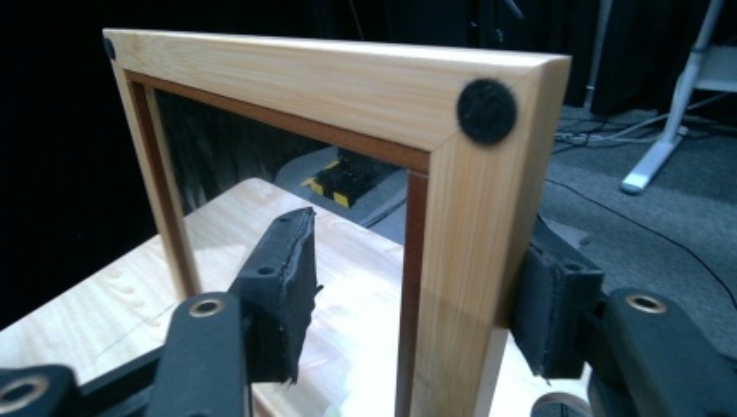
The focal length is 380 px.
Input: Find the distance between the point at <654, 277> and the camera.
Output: 1076mm or so.
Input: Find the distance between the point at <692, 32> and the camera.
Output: 1448mm or so.
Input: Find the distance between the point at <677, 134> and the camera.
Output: 1477mm or so.
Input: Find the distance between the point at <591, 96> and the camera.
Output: 1784mm or so.
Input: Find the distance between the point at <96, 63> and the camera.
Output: 988mm or so.
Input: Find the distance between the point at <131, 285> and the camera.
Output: 482mm or so.
